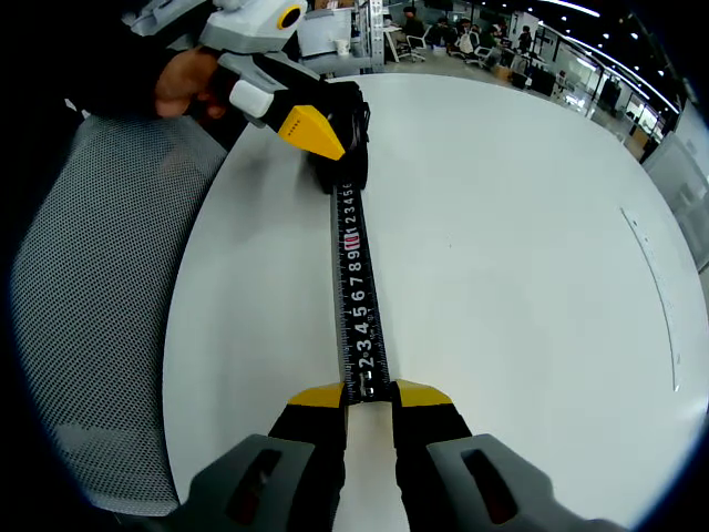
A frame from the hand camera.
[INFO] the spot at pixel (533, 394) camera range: 11.1 centimeters
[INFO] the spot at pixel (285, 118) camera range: 13.3 centimeters
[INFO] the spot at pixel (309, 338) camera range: 14.2 centimeters
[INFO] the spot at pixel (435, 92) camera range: 32.4 centimeters
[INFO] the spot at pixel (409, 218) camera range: 18.0 centimeters
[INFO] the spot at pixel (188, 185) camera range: 22.0 centimeters
